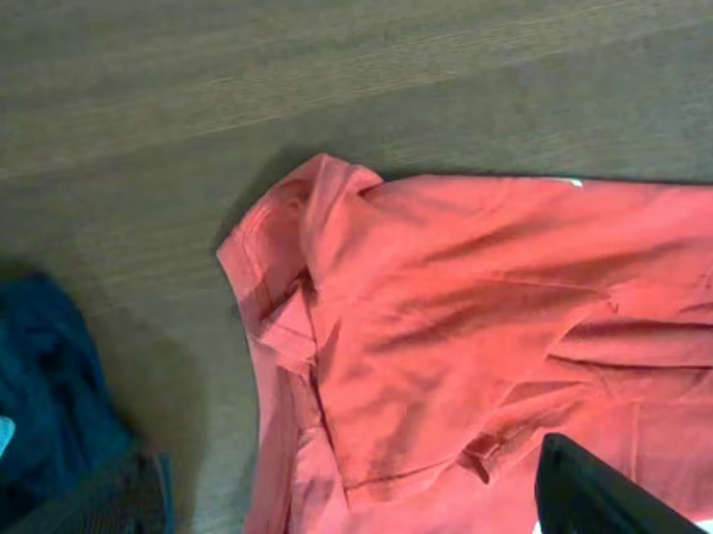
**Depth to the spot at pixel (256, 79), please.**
Approximately 35.8 cm.

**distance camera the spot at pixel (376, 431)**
Approximately 36.0 cm.

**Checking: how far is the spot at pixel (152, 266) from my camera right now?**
Approximately 35.5 cm.

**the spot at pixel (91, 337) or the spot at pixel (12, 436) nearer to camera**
The spot at pixel (12, 436).

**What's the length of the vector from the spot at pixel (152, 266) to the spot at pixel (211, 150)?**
Approximately 8.4 cm.

